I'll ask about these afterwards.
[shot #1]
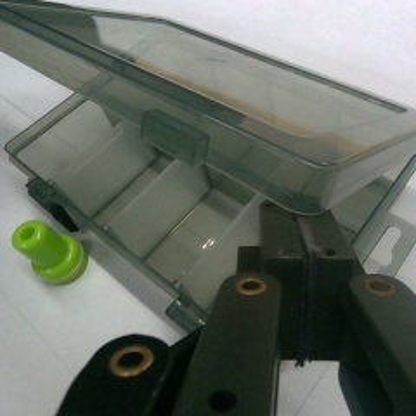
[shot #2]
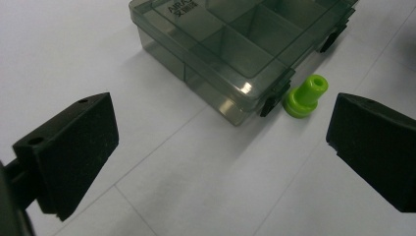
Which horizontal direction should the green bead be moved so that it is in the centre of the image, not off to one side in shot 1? right
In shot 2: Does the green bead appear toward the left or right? right
